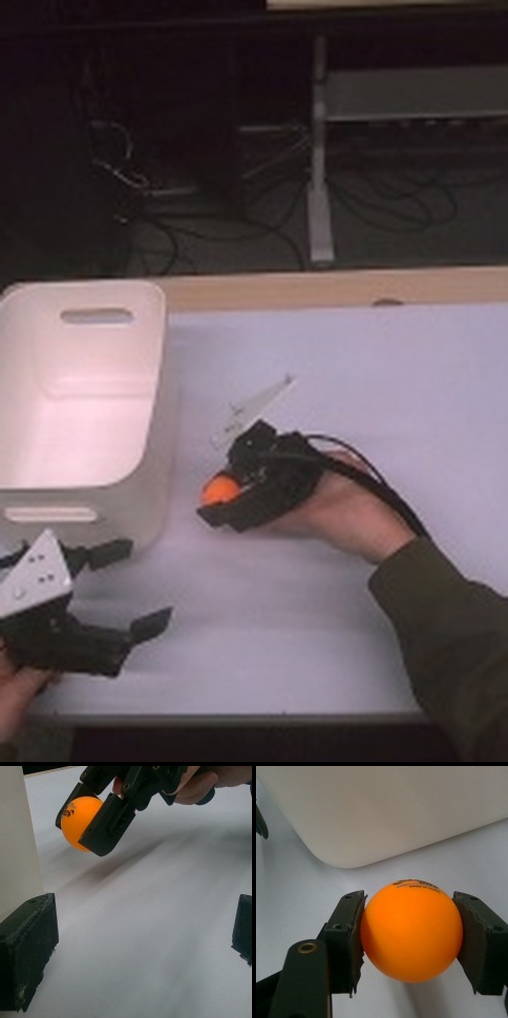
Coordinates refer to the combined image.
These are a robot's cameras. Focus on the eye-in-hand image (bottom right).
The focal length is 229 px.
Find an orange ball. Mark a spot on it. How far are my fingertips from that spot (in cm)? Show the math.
Where the fingertips would meet: pixel (403, 905), depth ≈ 11.2 cm
Orange ball: pixel (411, 930), depth ≈ 6.7 cm
Ahead = object depth - fingertip depth = 6.7 - 11.2 = -4.5 cm
Right of the fingertips ≈ -0.1 cm
Down from the fingertips ≈ 0.5 cm
Distance = √(ahead² + right² + down²) = √((-4.5)² + (-0.1)² + 0.5²) = 4.5 cm
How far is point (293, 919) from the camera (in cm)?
16.0
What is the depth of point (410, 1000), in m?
0.129
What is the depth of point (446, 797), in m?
0.128
